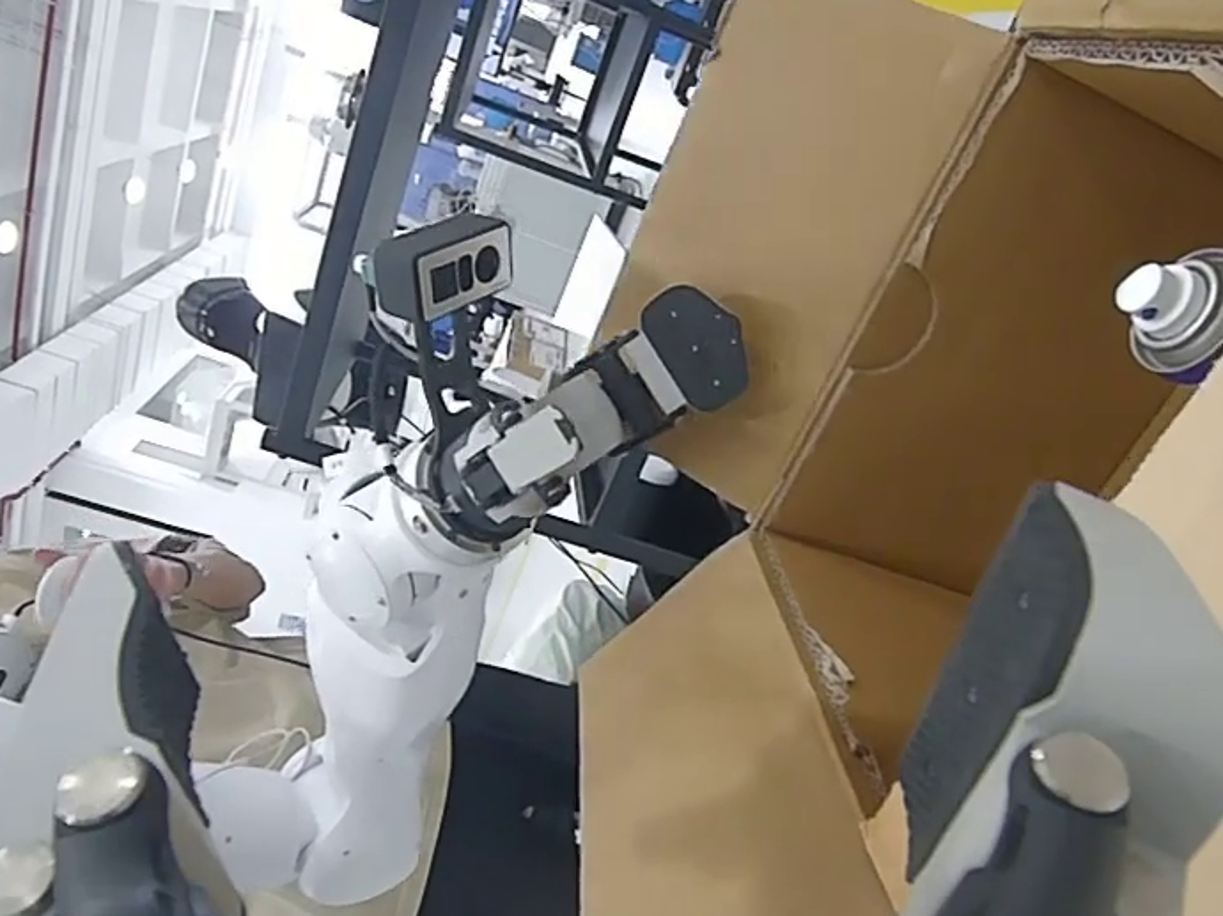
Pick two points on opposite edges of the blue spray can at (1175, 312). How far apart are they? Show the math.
Physical span ≈ 4.5 cm
Edges: (1139, 363), (1221, 249)
Span in pixels = √((1221 − 1139)² + (363 − 249)²) = 140 px
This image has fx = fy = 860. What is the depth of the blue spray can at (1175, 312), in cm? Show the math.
Distance from the camera = focal length × physical span / span in pixels = 860 × 4.5 / 140 = 27.6 cm
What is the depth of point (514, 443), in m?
0.38
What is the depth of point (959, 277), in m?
0.37
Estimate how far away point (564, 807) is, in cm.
105.9
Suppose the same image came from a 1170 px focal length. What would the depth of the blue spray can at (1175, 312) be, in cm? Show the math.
Distance from the camera = focal length × physical span / span in pixels = 1170 × 4.5 / 140 = 37.6 cm
